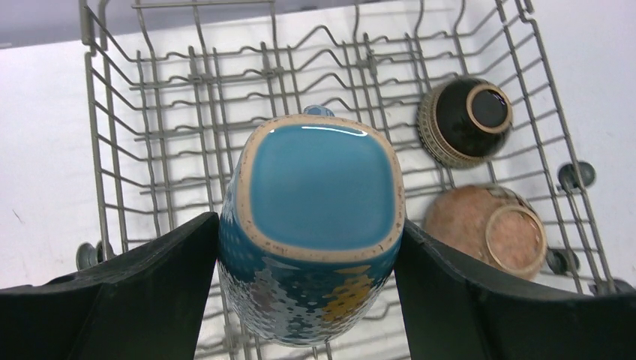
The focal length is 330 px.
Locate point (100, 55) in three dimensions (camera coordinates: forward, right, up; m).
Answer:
(0.355, -0.239, 0.142)

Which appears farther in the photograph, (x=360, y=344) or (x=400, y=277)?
(x=360, y=344)

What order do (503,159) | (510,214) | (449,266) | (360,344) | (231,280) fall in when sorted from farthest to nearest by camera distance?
(503,159)
(360,344)
(510,214)
(231,280)
(449,266)

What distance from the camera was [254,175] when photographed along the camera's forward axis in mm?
96

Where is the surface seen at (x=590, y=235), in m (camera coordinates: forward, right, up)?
(0.406, 0.348, -0.065)

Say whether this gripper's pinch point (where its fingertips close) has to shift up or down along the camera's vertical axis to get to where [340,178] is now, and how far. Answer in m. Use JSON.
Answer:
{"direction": "up", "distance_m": 0.018}

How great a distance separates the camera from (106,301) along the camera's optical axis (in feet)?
0.219

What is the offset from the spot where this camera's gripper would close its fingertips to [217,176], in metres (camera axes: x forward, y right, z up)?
(0.207, -0.103, 0.025)

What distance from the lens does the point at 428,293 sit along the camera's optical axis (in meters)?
0.093

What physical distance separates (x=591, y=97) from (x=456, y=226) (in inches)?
12.12

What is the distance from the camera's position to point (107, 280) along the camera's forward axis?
0.072m

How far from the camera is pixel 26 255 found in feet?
1.057

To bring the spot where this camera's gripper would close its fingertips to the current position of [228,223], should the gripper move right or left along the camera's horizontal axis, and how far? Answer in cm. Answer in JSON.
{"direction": "left", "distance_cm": 2.2}

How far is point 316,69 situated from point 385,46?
9.6cm

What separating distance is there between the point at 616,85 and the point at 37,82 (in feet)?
2.403

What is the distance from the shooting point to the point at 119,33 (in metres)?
0.372

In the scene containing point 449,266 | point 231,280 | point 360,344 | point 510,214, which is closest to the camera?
point 449,266

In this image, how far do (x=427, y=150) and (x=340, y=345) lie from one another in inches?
9.54

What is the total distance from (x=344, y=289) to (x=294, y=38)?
37.1 centimetres

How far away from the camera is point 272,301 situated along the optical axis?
105 mm

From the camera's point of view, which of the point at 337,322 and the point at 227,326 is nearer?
the point at 337,322

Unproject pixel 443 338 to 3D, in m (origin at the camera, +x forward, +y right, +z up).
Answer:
(0.082, 0.032, -0.039)

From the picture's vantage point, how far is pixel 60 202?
0.335 meters

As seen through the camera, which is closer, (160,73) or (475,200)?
(475,200)

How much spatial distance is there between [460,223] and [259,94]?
26.2 centimetres

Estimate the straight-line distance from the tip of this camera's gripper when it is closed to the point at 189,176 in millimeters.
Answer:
246

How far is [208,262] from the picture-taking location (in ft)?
0.418
